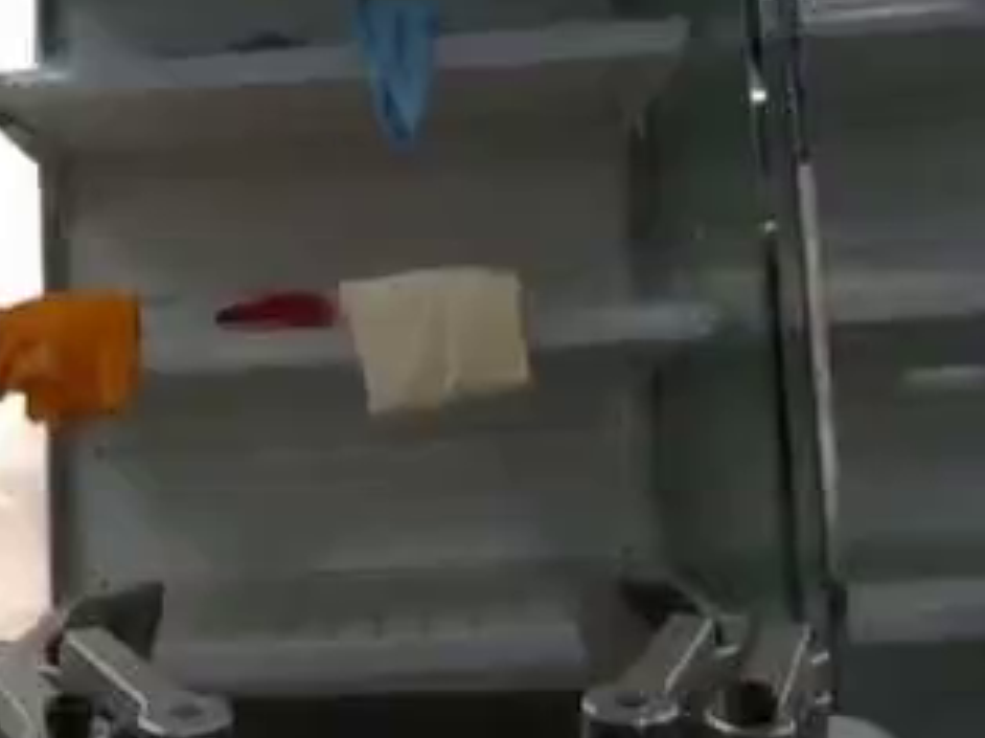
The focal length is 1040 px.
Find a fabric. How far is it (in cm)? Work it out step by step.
Pixel: (434, 321)
Endpoints: (356, 350), (523, 322)
Size in the image = √((523 − 356)² + (350 − 322)²) = 169 px
Physical size ≈ 19.4 cm
Depth = focal length × physical size / size in the image = 1040 × 19.4 / 169 = 119.4 cm
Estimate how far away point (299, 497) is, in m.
1.570
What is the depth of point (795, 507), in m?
1.064
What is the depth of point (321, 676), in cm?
118.0
